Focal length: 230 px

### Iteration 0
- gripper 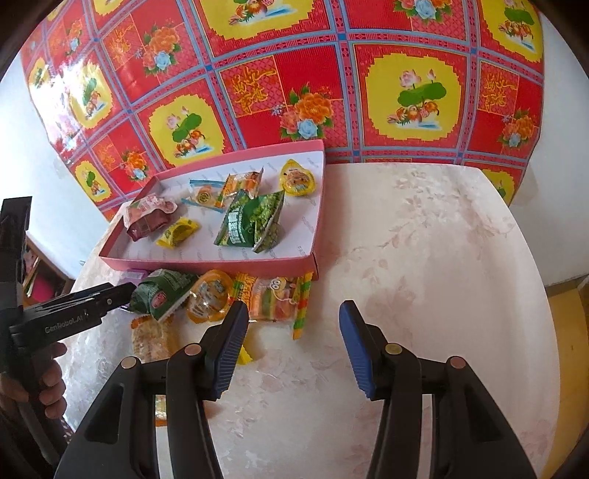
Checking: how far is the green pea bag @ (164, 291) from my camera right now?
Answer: It's about 15.2 cm away.
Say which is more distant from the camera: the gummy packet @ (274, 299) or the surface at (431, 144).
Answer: The surface at (431, 144) is deeper.
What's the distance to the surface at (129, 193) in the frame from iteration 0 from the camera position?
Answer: Close to 35.5 cm.
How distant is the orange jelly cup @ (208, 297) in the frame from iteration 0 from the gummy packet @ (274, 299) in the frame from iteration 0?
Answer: It's about 5.6 cm.

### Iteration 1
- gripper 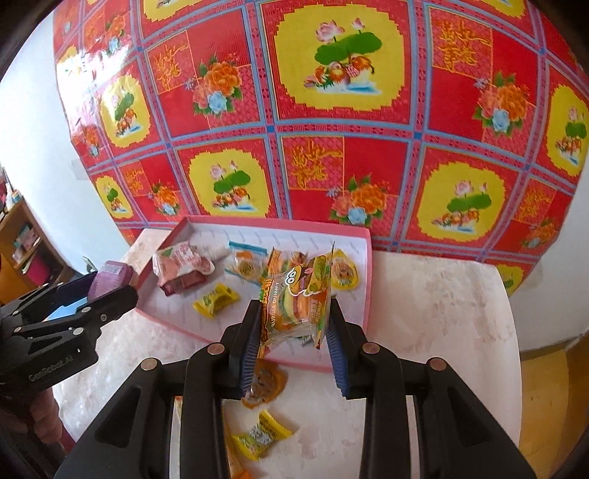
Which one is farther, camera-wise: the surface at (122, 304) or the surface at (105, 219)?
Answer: The surface at (105, 219), I'd say.
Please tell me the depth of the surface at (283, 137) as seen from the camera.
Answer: Looks like 21.7 cm.
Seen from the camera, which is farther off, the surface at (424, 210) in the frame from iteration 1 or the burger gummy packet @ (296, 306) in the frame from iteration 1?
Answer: That would be the surface at (424, 210) in the frame from iteration 1.
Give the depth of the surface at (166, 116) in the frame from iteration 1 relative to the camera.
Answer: The camera is 21.5 cm from the surface at (166, 116) in the frame from iteration 1.
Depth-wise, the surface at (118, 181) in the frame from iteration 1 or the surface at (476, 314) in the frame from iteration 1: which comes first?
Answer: The nearer one is the surface at (476, 314) in the frame from iteration 1.
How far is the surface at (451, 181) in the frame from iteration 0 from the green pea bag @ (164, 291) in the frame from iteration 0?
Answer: Around 30.4 cm.
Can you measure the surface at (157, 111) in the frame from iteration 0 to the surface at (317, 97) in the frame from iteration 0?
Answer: About 21.4 cm.
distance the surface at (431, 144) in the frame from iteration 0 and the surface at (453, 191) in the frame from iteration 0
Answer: Looks like 7.6 cm.
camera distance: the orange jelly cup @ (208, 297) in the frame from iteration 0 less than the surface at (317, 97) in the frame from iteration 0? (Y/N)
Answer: Y
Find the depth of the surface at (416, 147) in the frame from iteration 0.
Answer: 23.4 cm or so.
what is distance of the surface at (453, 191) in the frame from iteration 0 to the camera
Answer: Estimated at 19.3 cm.
